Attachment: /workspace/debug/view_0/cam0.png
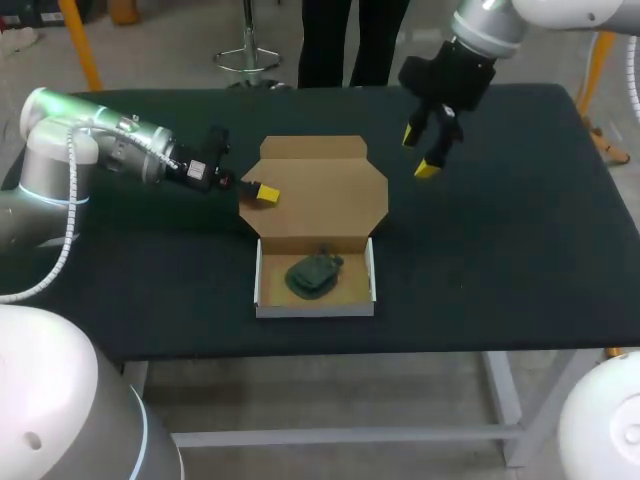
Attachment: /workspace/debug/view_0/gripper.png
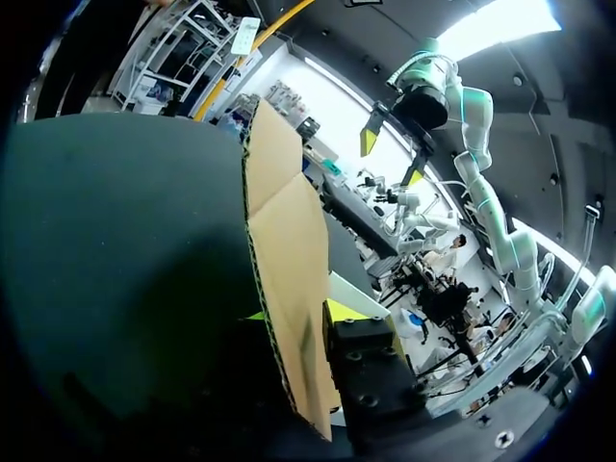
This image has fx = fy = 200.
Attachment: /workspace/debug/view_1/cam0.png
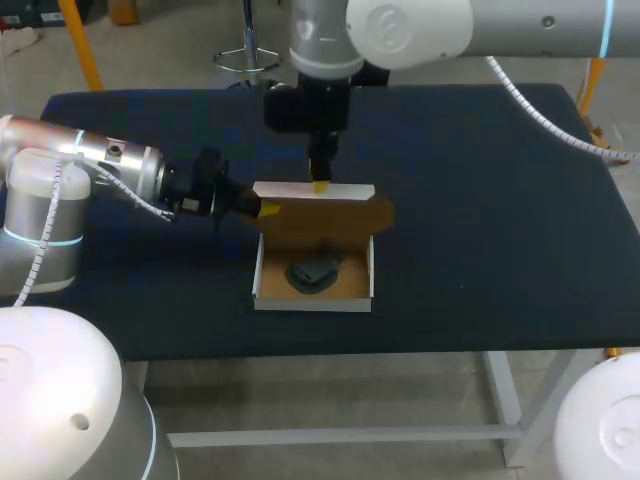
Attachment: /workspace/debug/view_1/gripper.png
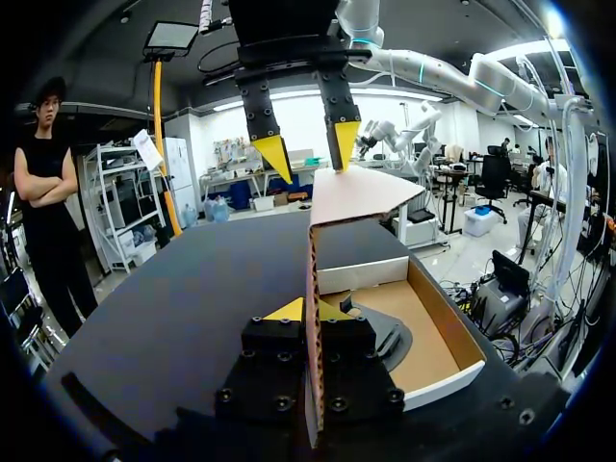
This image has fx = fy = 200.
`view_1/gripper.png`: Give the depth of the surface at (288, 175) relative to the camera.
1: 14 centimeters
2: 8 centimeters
1
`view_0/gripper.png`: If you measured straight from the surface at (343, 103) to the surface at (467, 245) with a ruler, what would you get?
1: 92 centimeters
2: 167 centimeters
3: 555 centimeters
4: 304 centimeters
3
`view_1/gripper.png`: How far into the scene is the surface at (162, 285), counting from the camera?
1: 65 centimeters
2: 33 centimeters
2
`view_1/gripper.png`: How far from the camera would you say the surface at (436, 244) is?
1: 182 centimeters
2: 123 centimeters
1
